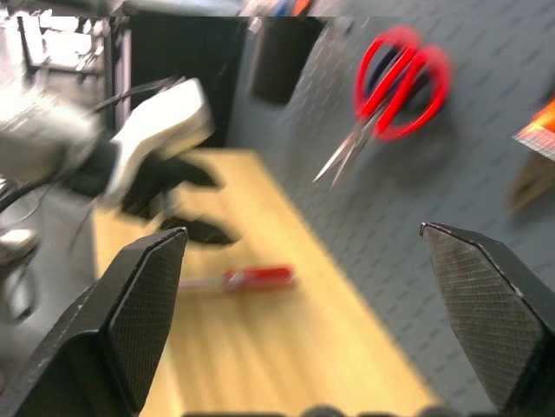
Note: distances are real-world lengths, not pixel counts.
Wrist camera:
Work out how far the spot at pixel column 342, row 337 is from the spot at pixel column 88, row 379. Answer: approximately 33.8 centimeters
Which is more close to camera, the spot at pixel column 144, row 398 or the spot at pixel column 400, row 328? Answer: the spot at pixel column 144, row 398
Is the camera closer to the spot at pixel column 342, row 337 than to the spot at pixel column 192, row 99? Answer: no
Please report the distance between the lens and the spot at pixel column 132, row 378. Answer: approximately 6.8 centimeters
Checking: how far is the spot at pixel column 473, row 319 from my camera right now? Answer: approximately 8.0 centimeters
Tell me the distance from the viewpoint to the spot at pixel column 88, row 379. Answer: approximately 6.0 centimeters
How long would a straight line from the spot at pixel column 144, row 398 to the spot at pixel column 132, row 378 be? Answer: approximately 0.8 centimeters
